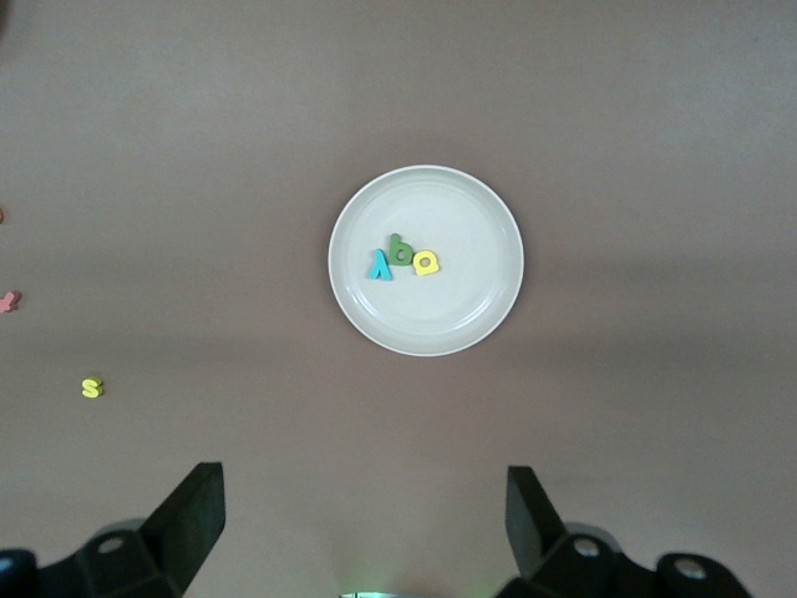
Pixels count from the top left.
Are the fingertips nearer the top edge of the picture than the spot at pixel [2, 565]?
yes

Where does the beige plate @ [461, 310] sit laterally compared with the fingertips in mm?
right by 79 millimeters

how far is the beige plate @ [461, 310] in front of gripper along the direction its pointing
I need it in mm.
about 361 millimeters

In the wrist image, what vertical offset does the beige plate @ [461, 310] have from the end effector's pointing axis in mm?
up by 7 millimeters

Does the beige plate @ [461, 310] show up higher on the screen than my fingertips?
yes

